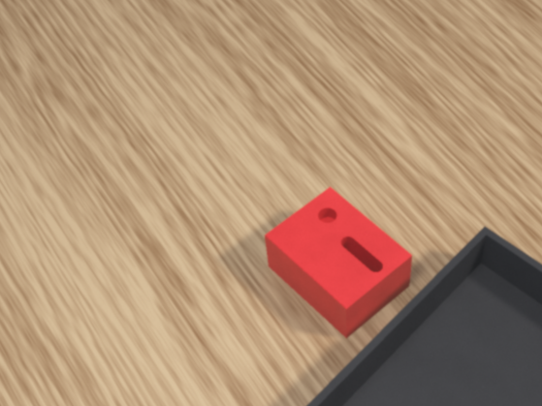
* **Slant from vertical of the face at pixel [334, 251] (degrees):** 90 deg
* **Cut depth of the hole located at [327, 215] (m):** 0.01 m
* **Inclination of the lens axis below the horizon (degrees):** 52 deg
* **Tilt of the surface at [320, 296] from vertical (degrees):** 0 deg
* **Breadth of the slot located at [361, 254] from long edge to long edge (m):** 0.01 m
